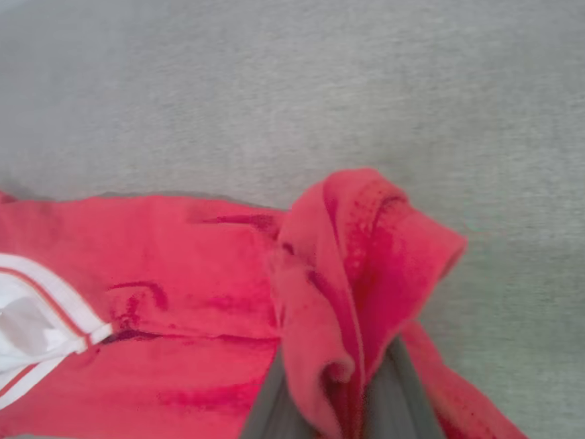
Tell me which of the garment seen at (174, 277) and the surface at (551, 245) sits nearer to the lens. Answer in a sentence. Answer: That's the surface at (551, 245).
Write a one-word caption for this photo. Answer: Clothing
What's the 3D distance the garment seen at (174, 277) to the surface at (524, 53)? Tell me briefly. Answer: roughly 23.1 cm
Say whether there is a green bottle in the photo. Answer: No, there is no green bottle in the photo.
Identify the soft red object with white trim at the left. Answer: It is a red fabric garment with white trim.
